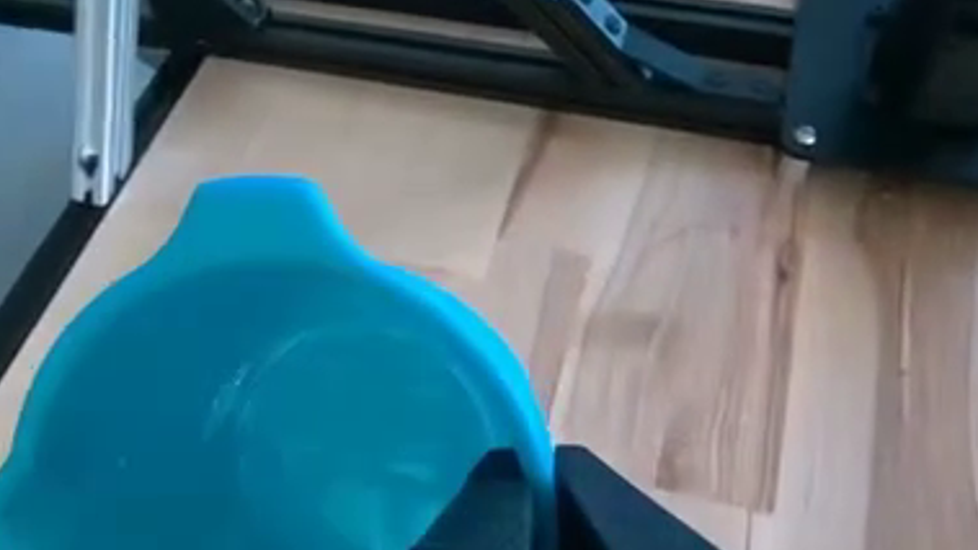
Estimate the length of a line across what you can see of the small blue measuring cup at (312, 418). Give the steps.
Actual span: about 6.7 cm
Edge pixels: (21, 418), (540, 418)
Span in pixels = 540 - 21 = 519 px
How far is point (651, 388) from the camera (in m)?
0.334
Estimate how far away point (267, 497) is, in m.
0.128
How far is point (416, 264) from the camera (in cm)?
37.3
